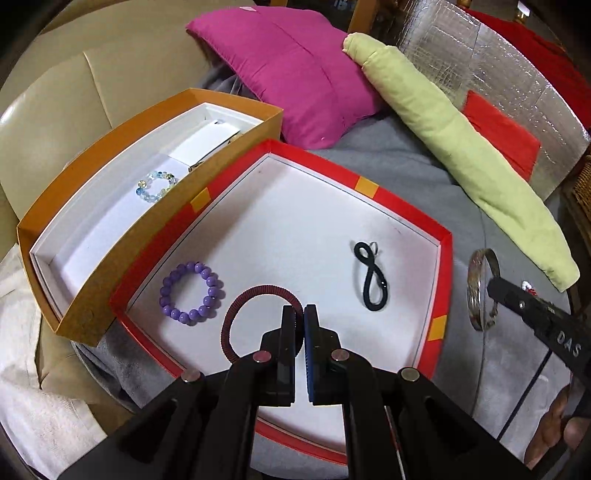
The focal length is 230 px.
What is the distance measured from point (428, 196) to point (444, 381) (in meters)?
0.275

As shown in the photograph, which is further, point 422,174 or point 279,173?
point 422,174

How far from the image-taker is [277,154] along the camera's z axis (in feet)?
0.903

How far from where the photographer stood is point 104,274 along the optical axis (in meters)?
0.130

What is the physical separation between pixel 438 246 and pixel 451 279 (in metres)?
0.067

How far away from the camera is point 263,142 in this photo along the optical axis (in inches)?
10.15

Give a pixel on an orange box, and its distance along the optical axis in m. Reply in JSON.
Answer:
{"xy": [122, 266], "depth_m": 0.148}

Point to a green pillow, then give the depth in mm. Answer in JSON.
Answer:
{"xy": [462, 155], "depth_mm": 311}

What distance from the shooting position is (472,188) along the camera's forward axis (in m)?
0.341

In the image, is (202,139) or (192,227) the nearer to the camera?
(192,227)

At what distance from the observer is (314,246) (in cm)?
22.0

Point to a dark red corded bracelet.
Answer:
[236,314]

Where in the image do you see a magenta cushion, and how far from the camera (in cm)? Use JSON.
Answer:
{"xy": [296, 70], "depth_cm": 26.7}

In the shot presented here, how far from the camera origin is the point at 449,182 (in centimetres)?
36.3

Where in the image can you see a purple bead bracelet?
(191, 294)

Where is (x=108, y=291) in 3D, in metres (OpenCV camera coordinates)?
(-0.155, 0.031, 0.140)

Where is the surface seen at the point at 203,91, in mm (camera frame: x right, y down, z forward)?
(-153, -270, 284)

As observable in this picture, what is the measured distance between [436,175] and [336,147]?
20.9 centimetres

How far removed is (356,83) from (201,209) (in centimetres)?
35.3

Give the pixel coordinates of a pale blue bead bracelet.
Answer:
[157,187]

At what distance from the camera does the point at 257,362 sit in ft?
0.247

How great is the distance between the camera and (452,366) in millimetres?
175

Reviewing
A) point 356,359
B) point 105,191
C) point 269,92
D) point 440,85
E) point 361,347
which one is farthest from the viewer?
point 440,85
